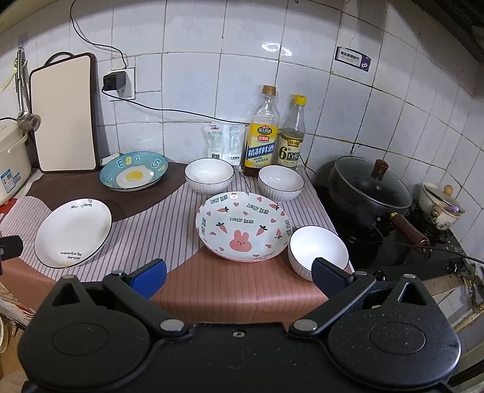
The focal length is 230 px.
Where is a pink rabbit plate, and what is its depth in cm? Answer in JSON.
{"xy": [244, 227], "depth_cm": 48.8}
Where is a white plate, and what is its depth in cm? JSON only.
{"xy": [76, 229], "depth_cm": 42.0}
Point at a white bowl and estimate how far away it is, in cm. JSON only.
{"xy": [274, 175], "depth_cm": 60.3}
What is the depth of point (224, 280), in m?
0.388
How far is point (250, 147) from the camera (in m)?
0.595
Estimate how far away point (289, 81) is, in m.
0.536
